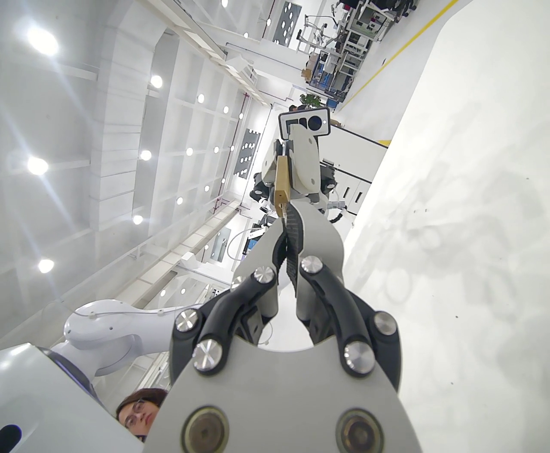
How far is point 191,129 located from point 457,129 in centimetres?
572.0

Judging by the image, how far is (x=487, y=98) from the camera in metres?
0.236

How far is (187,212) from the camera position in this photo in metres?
5.998

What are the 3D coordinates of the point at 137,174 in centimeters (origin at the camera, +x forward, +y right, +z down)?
(410.7, -289.7, -82.2)

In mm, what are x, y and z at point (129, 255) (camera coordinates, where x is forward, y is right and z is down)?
(4522, -3394, 941)

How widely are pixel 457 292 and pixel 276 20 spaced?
7.902 m

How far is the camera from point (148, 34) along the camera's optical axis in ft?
10.242

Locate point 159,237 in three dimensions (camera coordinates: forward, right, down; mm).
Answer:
(5119, -3028, 583)

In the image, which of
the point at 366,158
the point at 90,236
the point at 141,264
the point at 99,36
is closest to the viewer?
the point at 366,158

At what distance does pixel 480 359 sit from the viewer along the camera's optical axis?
0.150 m

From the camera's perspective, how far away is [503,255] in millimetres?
165

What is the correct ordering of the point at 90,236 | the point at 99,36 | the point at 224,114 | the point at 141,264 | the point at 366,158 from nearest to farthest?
the point at 366,158
the point at 99,36
the point at 90,236
the point at 141,264
the point at 224,114

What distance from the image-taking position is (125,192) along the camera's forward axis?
3906 millimetres

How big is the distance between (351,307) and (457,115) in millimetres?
360

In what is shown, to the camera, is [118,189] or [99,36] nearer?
[99,36]

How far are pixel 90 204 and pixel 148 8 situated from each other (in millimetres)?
3303

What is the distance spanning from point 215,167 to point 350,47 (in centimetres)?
498.8

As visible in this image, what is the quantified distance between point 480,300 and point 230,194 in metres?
7.484

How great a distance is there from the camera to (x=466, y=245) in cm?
20.6

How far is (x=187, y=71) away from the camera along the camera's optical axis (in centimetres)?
437.0

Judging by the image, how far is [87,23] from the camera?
239.2 centimetres

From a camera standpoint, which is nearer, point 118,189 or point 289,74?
point 118,189

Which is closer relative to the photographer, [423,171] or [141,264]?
[423,171]
